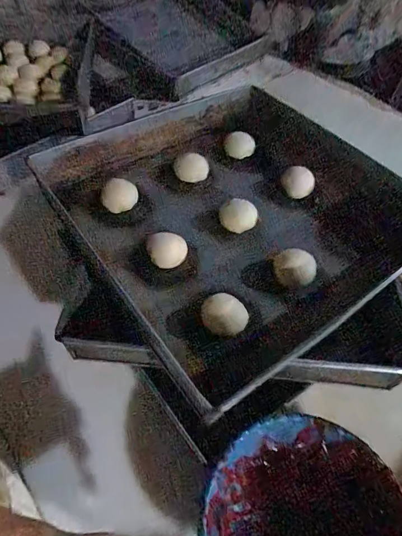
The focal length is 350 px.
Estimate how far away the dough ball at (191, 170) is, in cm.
53.7
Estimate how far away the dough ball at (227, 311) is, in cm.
39.2
